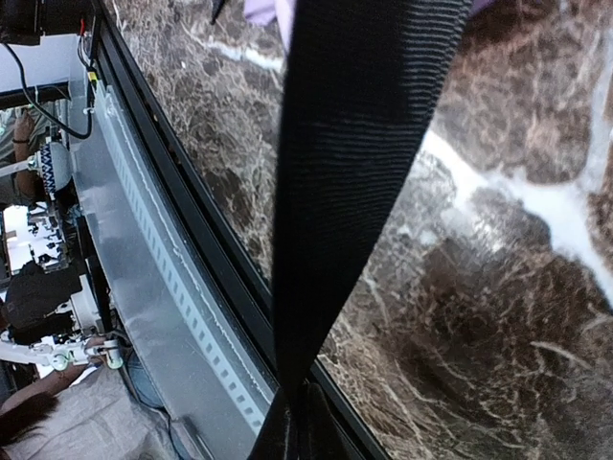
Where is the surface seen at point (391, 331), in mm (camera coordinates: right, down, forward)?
(32, 34, 105)

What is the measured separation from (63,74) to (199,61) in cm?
64.9

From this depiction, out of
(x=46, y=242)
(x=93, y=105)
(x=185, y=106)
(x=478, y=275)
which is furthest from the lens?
(x=46, y=242)

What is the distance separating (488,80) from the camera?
63mm

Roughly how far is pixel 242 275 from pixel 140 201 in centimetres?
14.7

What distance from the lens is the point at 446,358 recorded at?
90mm

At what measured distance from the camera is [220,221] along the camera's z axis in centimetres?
16.9

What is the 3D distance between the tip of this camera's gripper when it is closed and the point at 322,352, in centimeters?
4.2

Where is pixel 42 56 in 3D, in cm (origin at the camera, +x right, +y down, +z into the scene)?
(-51.8, -35.4, 45.9)

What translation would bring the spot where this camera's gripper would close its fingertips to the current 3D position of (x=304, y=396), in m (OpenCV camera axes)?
(0.001, -0.005, -0.008)

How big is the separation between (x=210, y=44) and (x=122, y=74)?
17.0 cm

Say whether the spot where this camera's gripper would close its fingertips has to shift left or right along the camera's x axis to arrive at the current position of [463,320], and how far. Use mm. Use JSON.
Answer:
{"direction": "right", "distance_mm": 47}

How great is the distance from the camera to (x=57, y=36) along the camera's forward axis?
442mm

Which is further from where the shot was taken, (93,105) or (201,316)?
(93,105)

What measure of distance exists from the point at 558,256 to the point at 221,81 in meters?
0.14

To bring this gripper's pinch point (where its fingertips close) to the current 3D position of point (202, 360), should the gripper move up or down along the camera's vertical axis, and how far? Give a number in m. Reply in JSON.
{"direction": "down", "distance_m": 0.054}

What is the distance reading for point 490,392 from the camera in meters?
0.08

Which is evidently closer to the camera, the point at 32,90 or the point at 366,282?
the point at 366,282

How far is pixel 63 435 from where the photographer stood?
530mm

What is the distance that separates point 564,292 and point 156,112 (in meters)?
0.23

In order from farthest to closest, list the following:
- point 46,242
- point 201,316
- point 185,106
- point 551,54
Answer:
point 46,242 > point 201,316 > point 185,106 > point 551,54

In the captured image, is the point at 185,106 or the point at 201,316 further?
the point at 201,316

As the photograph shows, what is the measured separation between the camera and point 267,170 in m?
0.13

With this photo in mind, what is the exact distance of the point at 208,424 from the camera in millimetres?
306

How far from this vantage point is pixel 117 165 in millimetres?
299

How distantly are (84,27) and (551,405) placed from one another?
0.53 meters

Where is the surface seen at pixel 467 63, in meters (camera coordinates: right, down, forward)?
(0.041, -0.040, 0.065)
